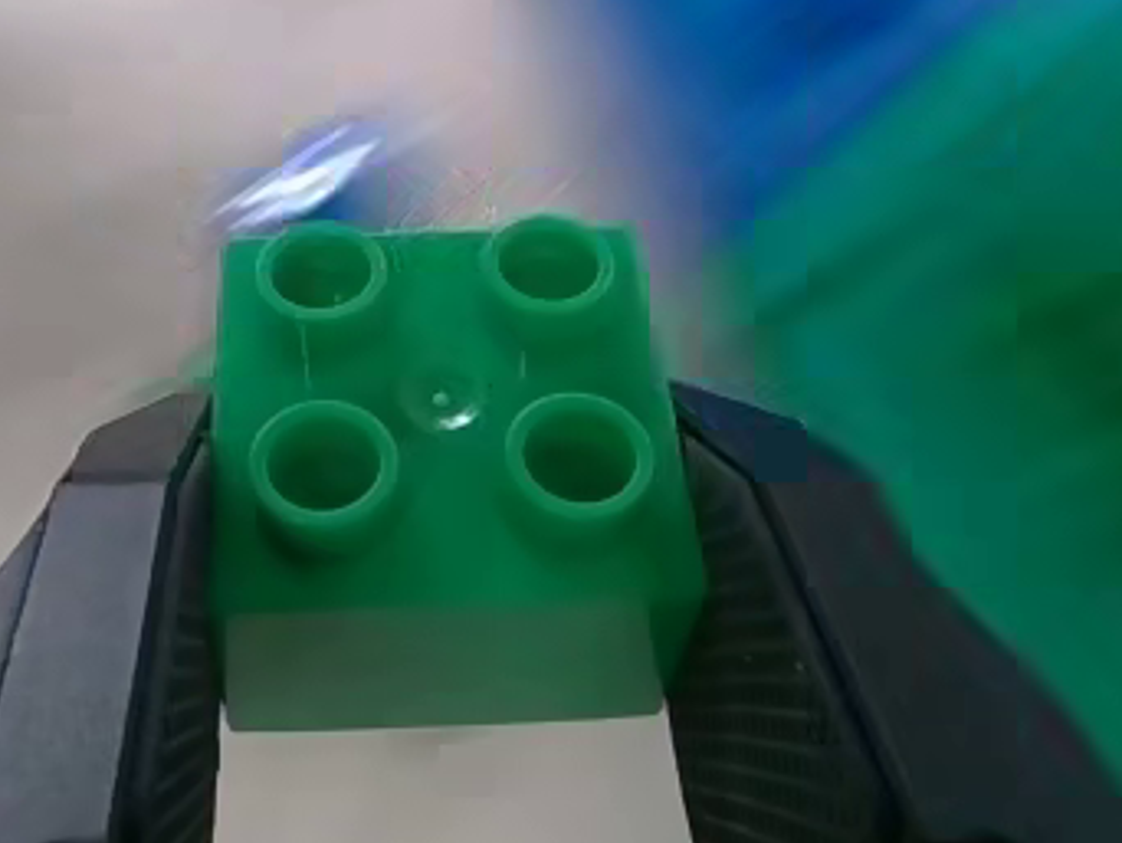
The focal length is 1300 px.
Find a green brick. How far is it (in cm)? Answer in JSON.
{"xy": [447, 513], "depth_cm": 8.2}
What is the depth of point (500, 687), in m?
0.086
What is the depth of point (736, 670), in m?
0.074
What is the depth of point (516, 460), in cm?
7.9
